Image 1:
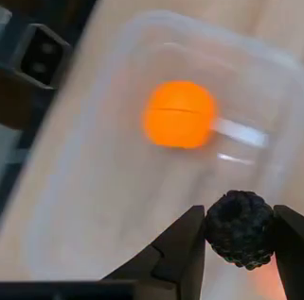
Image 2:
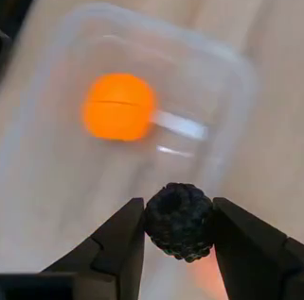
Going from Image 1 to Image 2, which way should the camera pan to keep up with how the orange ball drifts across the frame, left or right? left
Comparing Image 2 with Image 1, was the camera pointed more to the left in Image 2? no
